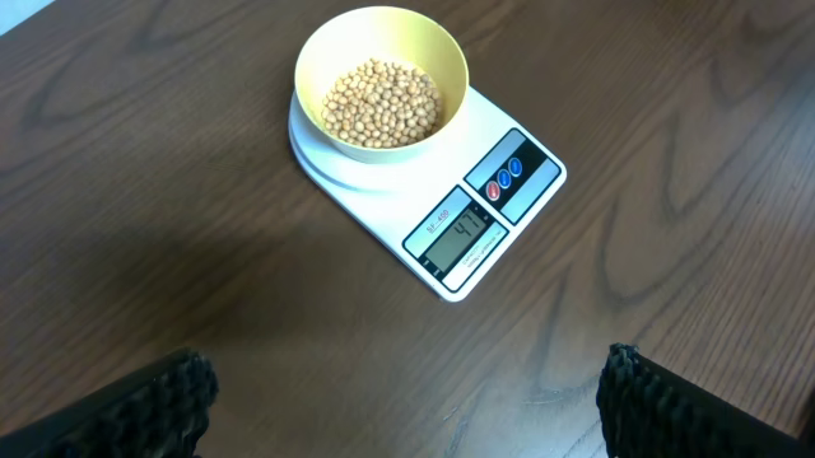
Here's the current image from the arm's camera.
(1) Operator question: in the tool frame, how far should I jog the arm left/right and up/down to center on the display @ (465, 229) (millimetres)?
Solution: 42 mm right, 67 mm down
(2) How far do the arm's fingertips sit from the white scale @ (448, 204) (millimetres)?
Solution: 233 mm
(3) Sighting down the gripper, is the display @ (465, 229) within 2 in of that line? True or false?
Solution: False
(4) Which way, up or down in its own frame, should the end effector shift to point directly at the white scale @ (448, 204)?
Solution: Down
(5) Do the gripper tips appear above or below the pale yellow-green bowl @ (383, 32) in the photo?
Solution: Below
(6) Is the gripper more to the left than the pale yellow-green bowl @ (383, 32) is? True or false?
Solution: False
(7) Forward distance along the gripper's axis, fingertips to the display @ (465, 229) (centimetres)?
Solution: 21.4 cm
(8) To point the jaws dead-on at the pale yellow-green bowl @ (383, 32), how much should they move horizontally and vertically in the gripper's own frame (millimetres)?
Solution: 20 mm left, 69 mm up
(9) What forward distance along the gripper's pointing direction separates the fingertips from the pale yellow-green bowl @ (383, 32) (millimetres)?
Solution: 277 mm
